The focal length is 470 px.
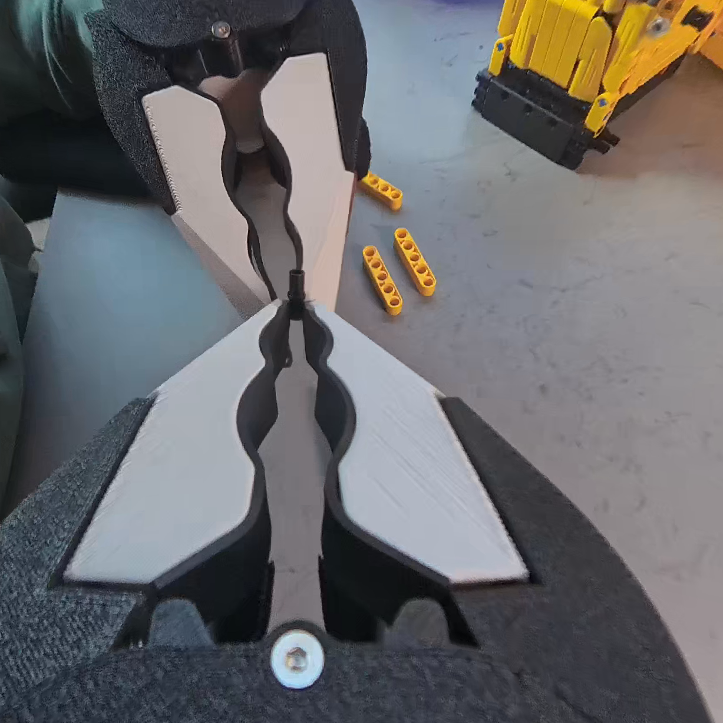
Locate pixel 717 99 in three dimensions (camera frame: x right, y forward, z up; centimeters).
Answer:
(20.0, 29.9, 15.1)

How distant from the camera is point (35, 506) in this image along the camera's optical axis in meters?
0.07

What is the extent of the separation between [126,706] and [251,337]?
7.8 cm

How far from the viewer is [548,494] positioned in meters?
0.08

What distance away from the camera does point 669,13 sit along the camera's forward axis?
20.4cm

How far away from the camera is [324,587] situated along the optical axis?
7.44 inches

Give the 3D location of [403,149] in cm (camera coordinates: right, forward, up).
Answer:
(2.2, 28.8, 12.8)

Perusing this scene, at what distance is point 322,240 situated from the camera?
160 millimetres

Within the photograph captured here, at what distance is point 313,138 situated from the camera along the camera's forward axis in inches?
6.25

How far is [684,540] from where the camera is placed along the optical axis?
200mm

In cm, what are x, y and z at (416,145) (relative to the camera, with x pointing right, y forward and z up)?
(3.0, 28.9, 13.0)

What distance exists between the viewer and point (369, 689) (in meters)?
0.05

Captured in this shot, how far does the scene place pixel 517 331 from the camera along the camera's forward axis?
0.779ft

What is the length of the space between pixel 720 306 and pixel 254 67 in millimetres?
231

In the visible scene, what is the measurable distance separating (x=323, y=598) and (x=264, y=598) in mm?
24

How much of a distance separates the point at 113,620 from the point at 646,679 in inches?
2.46
